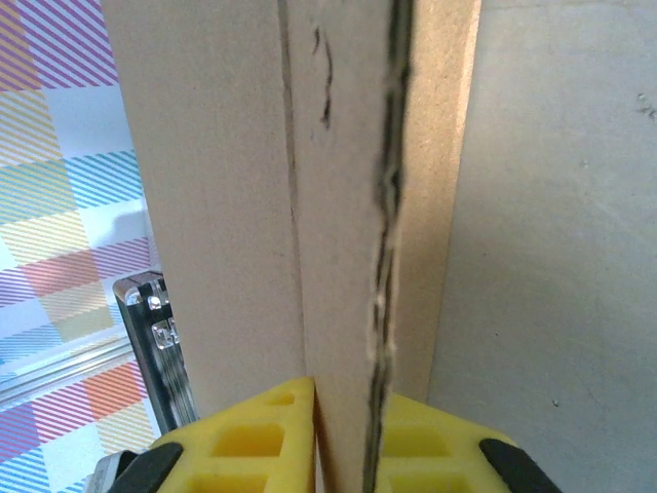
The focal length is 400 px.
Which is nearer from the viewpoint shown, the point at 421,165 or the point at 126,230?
the point at 421,165

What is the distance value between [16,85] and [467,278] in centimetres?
43.1

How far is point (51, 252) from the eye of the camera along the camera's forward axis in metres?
0.544

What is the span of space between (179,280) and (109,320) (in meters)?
0.652

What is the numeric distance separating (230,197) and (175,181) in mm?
53

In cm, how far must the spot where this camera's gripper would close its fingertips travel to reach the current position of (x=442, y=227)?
5.6

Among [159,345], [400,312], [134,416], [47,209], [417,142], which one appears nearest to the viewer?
[417,142]

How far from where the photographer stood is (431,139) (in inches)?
4.01

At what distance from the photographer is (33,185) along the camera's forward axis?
17.68 inches

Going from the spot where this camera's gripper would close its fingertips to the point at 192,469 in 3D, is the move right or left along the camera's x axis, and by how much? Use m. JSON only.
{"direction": "left", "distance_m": 0.021}

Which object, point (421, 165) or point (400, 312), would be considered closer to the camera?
point (421, 165)

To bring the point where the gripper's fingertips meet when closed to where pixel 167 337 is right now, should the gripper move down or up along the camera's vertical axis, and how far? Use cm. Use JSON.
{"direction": "down", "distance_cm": 5.4}

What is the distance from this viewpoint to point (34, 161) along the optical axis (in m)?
0.427

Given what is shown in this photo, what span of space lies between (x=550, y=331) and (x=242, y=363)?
112 mm

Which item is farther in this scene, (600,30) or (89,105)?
(89,105)

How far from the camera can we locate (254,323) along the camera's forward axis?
0.141 m

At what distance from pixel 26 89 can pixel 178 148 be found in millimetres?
325

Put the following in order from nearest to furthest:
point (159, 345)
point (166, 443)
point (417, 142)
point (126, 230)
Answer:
1. point (166, 443)
2. point (417, 142)
3. point (159, 345)
4. point (126, 230)

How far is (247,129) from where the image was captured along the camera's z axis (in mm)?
107

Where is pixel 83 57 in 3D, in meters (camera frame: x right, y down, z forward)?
(-0.222, -0.176, 0.369)

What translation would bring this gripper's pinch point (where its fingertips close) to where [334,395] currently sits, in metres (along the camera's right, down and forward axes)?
(0.000, -0.007, -0.017)

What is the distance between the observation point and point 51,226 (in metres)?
0.508

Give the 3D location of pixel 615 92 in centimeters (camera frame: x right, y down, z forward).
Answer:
(5.3, -2.8, 7.3)

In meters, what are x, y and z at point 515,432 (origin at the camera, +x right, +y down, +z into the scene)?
(0.055, 0.053, 0.115)

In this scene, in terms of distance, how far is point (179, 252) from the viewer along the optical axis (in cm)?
19.3

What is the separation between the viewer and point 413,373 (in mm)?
137

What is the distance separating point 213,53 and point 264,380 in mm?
108
